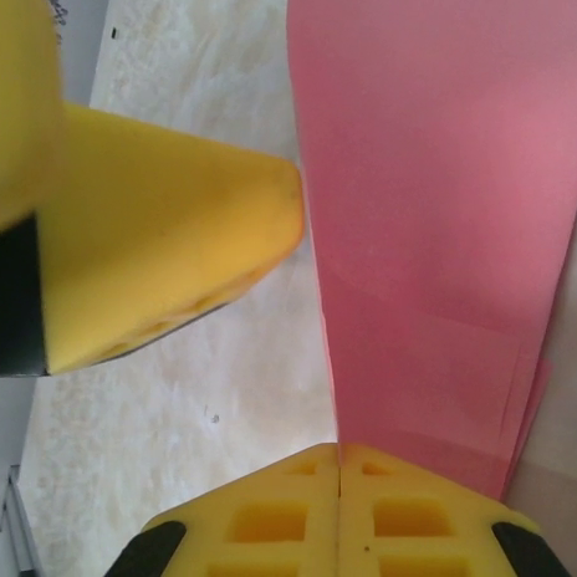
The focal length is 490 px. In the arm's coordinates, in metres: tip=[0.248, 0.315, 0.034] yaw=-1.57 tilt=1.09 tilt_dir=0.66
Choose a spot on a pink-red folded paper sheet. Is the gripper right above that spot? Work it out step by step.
Pink-red folded paper sheet: at (438, 204)
Going straight down, the gripper lands at: (416, 465)
Offset right in the picture ≈ 0.012 m
Offset up in the picture ≈ 0.058 m
Picture right, in the arm's axes = (cos(yaw), sin(yaw)) = (cos(-1.57), sin(-1.57)) = (0.001, -1.000)
Picture up, in the arm's axes = (-sin(yaw), cos(yaw)) = (1.000, 0.001)
Move = offset right × picture right + offset up × picture up = 0.012 × (0.001, -1.000) + 0.058 × (1.000, 0.001) = (0.058, -0.012) m
Target = tip + move = (0.248, 0.315) + (0.058, -0.012) = (0.306, 0.303) m
Length of the move = √(0.058² + (-0.012)²) = 0.059 m
Lined up (within 0.02 m)? 0.059 ≥ 0.02, so no
